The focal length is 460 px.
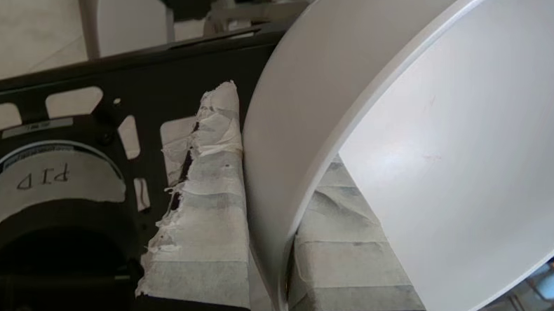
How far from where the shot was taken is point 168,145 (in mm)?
306

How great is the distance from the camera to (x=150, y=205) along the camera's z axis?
32.8cm

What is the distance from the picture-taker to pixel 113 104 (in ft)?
0.91

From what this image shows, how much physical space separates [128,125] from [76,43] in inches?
39.03

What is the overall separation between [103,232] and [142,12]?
77.6cm

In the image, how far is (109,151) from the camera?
10.91 inches

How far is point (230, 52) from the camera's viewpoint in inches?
11.66

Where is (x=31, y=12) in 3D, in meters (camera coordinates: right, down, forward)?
(-0.601, -0.352, 1.037)

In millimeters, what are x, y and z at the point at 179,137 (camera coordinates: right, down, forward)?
(-67, -12, 309)

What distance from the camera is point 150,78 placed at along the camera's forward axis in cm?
28.0

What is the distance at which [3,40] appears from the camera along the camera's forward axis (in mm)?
1050

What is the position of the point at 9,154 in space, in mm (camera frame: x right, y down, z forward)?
(-153, 0, 244)

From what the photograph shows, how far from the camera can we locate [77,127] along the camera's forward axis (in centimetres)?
26.5

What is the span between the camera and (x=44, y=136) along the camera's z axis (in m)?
0.25
